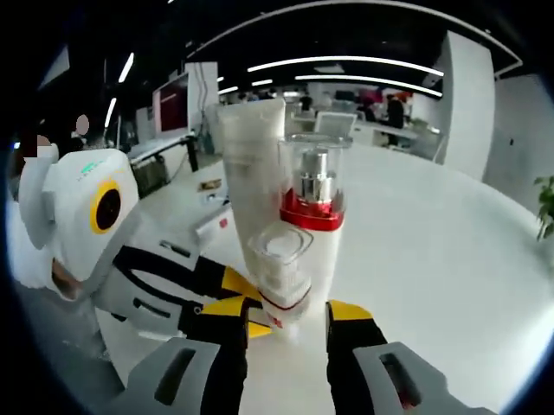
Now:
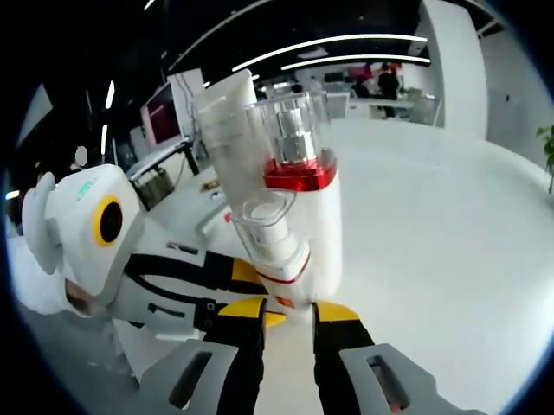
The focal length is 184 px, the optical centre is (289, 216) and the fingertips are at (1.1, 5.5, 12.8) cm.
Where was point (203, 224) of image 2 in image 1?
[198, 225]
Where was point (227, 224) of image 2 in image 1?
[221, 229]
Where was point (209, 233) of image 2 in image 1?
[202, 235]
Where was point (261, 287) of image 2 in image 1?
[254, 301]
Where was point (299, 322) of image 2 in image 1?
[282, 340]
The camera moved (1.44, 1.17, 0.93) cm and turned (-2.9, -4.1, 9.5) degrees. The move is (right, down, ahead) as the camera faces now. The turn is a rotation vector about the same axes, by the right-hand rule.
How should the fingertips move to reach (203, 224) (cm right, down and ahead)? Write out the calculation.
Match in image 1: (198, 225)
Lens distortion: too large to triangulate
Depth by eye ≈ 26.0 cm
Right of the camera ≈ -13.1 cm
Down from the camera ≈ 1.3 cm
From the fingertips = (right, down, depth) − fingertips = (-13.1, 1.3, 26.0) − (1.1, 5.5, 12.8) = (-14.2, -4.2, 13.2) cm
Between the fingers? no
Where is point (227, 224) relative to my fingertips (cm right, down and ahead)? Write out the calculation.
Match in image 1: (221, 229)
Lens distortion: small
Without the rotation = (221, 229) rotated by (2.9, 4.1, -9.5) degrees = (238, 229)
Parallax in x = 238 − 227 = 11 px
Pixels from centre = 238 − 289 = -51 px
Depth = (focal length × move right − pixels from centre × move ahead) / parallax = (184 × 1.44 − (-51) × 0.93) / 11 = (264.96 − (-47.43)) / 11 = 312.39 / 11 = 28.4 cm
Right of the camera ≈ -10.0 cm
Down from the camera ≈ 1.3 cm
From the fingertips = (right, down, depth) − fingertips = (-10.0, 1.3, 28.4) − (1.1, 5.5, 12.8) = (-11.1, -4.2, 15.6) cm
Between the fingers? no
